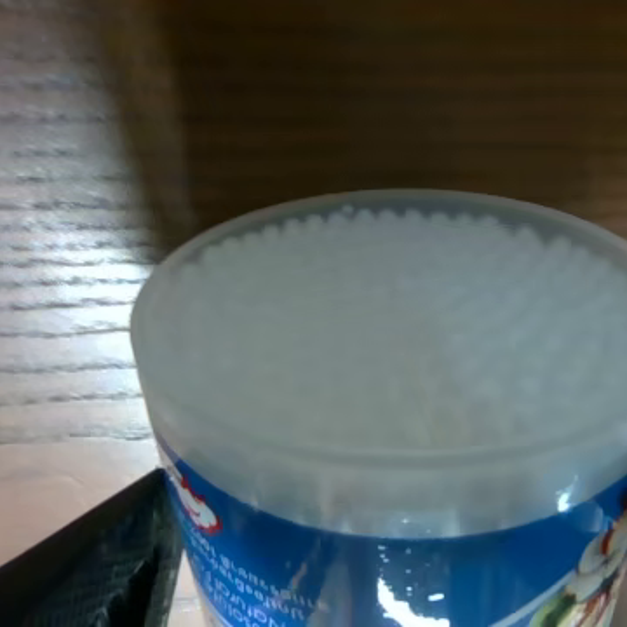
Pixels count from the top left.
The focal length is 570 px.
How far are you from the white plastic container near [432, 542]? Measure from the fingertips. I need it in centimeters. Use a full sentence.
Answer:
The straight-line distance between the gripper tips and the white plastic container near [432, 542] is 2.6 centimeters.
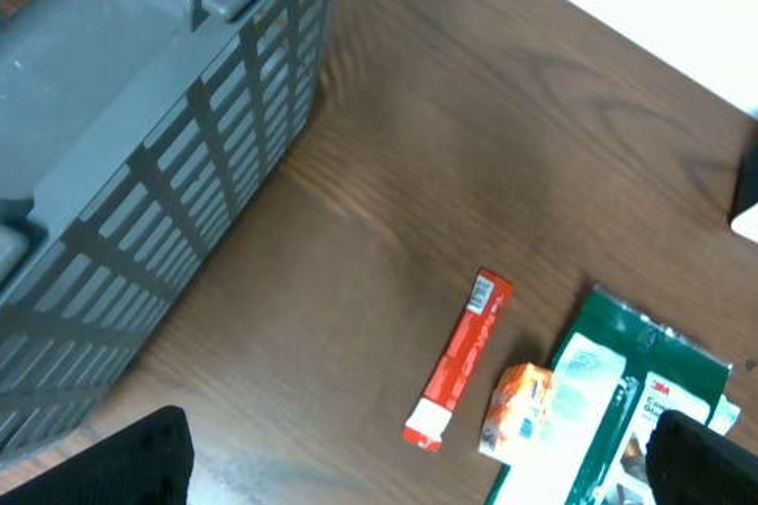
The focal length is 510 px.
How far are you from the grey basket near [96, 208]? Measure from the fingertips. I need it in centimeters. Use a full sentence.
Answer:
The straight-line distance between the gripper tips and the grey basket near [96, 208] is 17.0 centimeters.
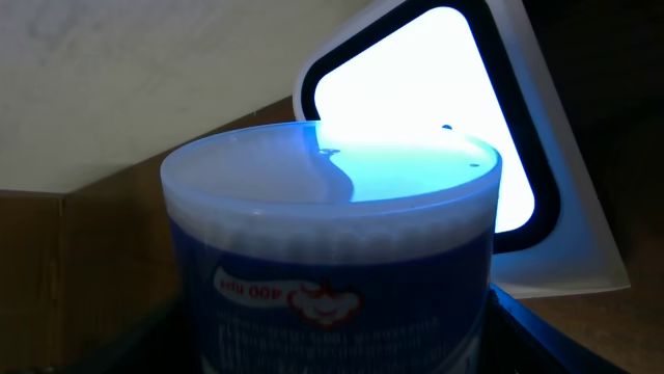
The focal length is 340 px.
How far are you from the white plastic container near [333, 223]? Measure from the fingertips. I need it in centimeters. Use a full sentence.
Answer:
The straight-line distance between the gripper tips and the white plastic container near [333, 223] is 4.8 centimeters.
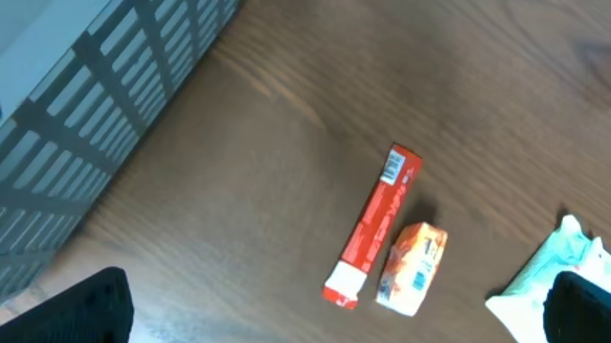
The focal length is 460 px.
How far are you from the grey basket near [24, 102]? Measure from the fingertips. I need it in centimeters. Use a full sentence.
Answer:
The straight-line distance between the gripper tips and the grey basket near [24, 102] is 16.5 centimeters.
